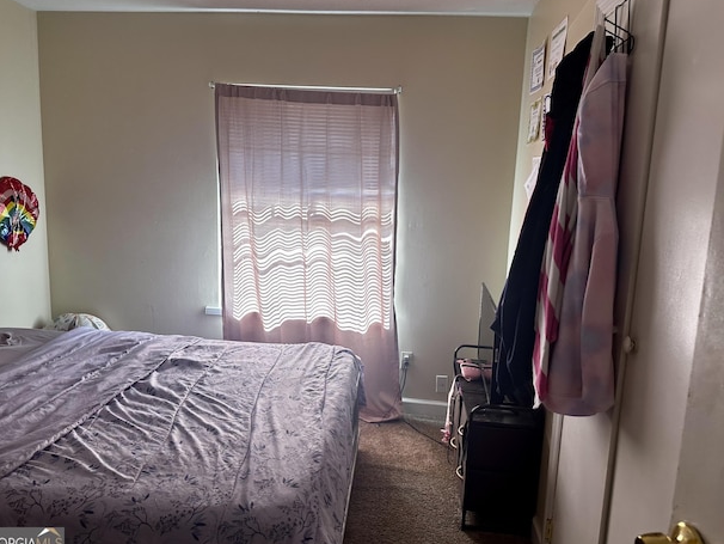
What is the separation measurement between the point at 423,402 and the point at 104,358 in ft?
6.28

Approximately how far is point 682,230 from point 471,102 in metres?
2.09

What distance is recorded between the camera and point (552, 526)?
1.82 m

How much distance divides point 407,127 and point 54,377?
226 centimetres

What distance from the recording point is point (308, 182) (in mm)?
3007

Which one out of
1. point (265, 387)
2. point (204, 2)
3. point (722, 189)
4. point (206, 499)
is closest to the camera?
point (722, 189)

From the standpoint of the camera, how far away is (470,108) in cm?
290

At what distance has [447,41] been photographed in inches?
112

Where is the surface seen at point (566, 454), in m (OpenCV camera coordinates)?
(0.71, 0.63, 1.68)

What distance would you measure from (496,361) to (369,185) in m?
1.47

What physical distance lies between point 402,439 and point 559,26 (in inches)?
91.5

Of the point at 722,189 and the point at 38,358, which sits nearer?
the point at 722,189

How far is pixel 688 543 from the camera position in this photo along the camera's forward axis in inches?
23.9

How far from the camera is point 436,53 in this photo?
9.42ft

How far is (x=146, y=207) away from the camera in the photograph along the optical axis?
124 inches

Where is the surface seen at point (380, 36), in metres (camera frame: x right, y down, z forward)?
(0.11, -1.40, 2.87)

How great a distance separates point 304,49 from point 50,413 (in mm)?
2317

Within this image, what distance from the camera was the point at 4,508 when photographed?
4.40 feet

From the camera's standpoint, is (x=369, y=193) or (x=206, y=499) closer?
(x=206, y=499)

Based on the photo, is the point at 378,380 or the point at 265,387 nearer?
the point at 265,387

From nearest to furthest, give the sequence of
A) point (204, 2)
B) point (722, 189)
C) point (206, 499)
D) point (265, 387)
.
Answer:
point (722, 189) → point (206, 499) → point (265, 387) → point (204, 2)

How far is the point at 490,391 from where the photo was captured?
7.06ft

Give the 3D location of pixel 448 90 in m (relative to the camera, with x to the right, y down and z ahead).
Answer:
(0.52, -1.09, 2.89)
